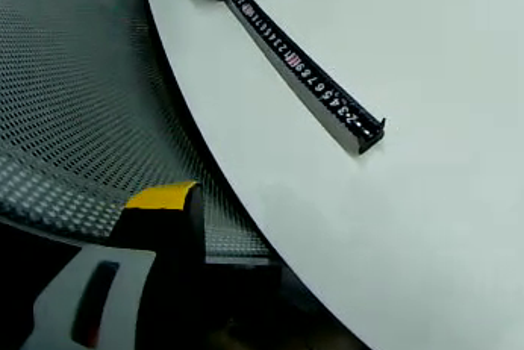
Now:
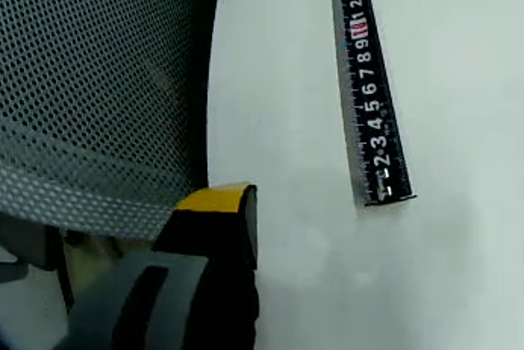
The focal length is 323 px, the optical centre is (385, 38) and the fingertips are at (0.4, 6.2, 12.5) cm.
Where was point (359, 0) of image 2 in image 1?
[284, 45]
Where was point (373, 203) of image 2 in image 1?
[364, 150]
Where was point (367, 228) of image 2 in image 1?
[365, 167]
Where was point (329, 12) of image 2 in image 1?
[265, 60]
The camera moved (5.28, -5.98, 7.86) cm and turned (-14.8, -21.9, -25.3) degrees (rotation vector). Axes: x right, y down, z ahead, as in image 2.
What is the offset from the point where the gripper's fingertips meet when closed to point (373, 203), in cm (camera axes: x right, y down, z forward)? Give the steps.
Match in image 1: (364, 150)
Lens distortion: too large to triangulate
Estimated depth ≈ 14.5 cm
Right of the camera ≈ -0.6 cm
Down from the camera ≈ 8.2 cm
Offset = (right, down, depth) − fingertips = (-0.6, 8.2, 14.5) − (0.4, 6.2, 12.5) = (-1.0, 2.0, 2.0) cm
Between the fingers? no
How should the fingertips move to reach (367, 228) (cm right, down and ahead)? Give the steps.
Match in image 1: (365, 167)
Lens distortion: too large to triangulate
Estimated depth ≈ 14.7 cm
Right of the camera ≈ -0.9 cm
Down from the camera ≈ 9.8 cm
Offset = (right, down, depth) − fingertips = (-0.9, 9.8, 14.7) − (0.4, 6.2, 12.5) = (-1.3, 3.6, 2.2) cm
Between the fingers? no
